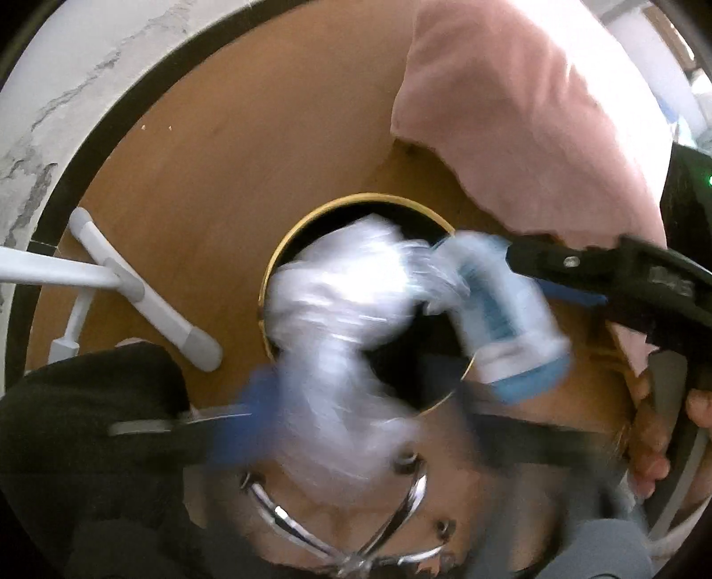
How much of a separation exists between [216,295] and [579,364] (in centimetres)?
96.9

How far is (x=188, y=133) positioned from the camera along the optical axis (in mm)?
487

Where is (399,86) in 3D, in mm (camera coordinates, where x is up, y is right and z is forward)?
(556, 116, 584)

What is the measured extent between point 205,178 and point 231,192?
7.7cm

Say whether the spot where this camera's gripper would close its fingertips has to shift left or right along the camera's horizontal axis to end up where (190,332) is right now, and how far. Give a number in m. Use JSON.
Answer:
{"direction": "left", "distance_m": 0.341}

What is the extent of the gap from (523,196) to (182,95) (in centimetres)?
81.0

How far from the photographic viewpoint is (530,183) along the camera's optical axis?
277 mm

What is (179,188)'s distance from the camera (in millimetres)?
488

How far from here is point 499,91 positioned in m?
0.205

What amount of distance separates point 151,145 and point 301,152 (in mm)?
399

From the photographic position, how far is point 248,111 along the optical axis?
1.692 feet

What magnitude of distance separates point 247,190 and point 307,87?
0.320 metres

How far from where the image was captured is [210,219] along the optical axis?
1.656 feet

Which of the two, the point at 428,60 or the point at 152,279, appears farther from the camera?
the point at 152,279

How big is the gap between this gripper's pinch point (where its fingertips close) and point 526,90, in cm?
30.3

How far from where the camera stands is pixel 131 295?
46.1 centimetres

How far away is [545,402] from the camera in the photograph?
0.567 metres

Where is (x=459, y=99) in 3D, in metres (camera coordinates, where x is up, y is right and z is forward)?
(0.235, 0.126, 0.258)

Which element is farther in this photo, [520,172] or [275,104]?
[275,104]

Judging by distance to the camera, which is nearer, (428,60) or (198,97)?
(428,60)

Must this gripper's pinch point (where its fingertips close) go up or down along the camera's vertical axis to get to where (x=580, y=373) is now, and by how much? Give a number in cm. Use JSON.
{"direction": "down", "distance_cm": 21.3}

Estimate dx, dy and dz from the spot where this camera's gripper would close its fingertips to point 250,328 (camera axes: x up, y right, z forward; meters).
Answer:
(-0.042, -0.215, 0.389)

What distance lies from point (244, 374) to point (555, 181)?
62.6 cm

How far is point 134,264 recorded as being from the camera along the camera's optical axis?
0.469 m

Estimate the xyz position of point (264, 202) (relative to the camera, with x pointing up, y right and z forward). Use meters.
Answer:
(0.184, -0.192, 0.527)
